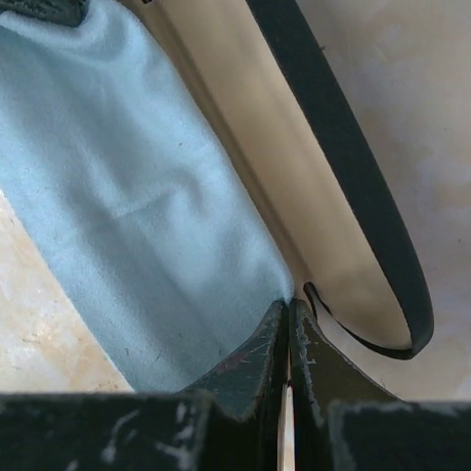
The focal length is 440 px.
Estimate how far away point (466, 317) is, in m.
0.16
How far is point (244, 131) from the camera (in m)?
0.15
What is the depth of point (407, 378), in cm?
16.7
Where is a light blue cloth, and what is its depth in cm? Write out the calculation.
Location: (100, 148)
Endpoints: (19, 215), (196, 107)
Size in pixels = sqrt((196 - 19)^2 + (215 - 107)^2) = 207 px
True size ≈ 6.1 cm
Depth = focal length * true size / size in pixels = 440 * 6.1 / 207 = 13.0 cm
